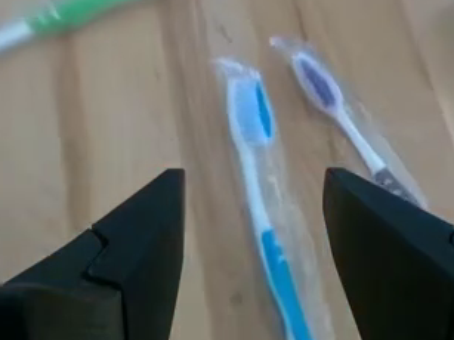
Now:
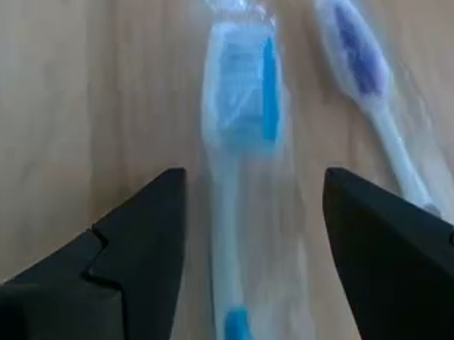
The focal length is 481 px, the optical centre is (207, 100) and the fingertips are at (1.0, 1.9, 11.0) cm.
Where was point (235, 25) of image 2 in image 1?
[239, 79]
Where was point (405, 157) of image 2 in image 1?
[362, 140]
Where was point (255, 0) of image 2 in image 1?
[248, 64]
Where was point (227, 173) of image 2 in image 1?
[247, 152]
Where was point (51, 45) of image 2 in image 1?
[153, 101]
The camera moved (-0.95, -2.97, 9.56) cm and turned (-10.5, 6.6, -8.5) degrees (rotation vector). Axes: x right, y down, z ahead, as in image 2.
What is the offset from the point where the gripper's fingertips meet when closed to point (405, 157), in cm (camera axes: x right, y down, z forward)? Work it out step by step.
Same point in image 1: (362, 140)
Lens distortion: small
With the camera's turn undone = (362, 140) rotated by (10.5, -6.6, 8.5) degrees = (302, 70)
Parallax in x = 302 - 405 = -103 px
Pixels from centre = 302 - 207 = 95 px
Depth = (focal length × move right - pixels from centre × move ahead) / parallax = (481 × (-0.95) - 95 × 9.56) / (-103) = (-456.95 - 908.2) / (-103) = -1365.15 / (-103) = 13.3 cm
Right of the camera = (x - centre x) × depth / focal length = (405 - 207) × 13.3 / 481 = 5.5 cm
Down from the camera = (y - centre y) × depth / focal length = (157 - 100) × 13.3 / 481 = 1.6 cm
From the fingertips = (right, down, depth) - fingertips = (5.5, 1.6, 13.3) - (1.0, 1.9, 11.0) = (4.5, -0.3, 2.3) cm
Between the fingers? no
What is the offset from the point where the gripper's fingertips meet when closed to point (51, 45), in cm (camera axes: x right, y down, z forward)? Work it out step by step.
Same point in image 1: (153, 101)
Lens distortion: small
With the camera's turn undone = (153, 101) rotated by (10.5, -6.6, 8.5) degrees = (102, -1)
Parallax in x = 102 - 51 = 51 px
Pixels from centre = 102 - 207 = -105 px
Depth = (focal length × move right - pixels from centre × move ahead) / parallax = (481 × (-0.95) - (-105) × 9.56) / 51 = (-456.95 - (-1003.8)) / 51 = 546.85 / 51 = 10.7 cm
Right of the camera = (x - centre x) × depth / focal length = (51 - 207) × 10.7 / 481 = -3.5 cm
Down from the camera = (y - centre y) × depth / focal length = (45 - 100) × 10.7 / 481 = -1.2 cm
From the fingertips = (right, down, depth) - fingertips = (-3.5, -1.2, 10.7) - (1.0, 1.9, 11.0) = (-4.5, -3.1, -0.3) cm
Between the fingers? no
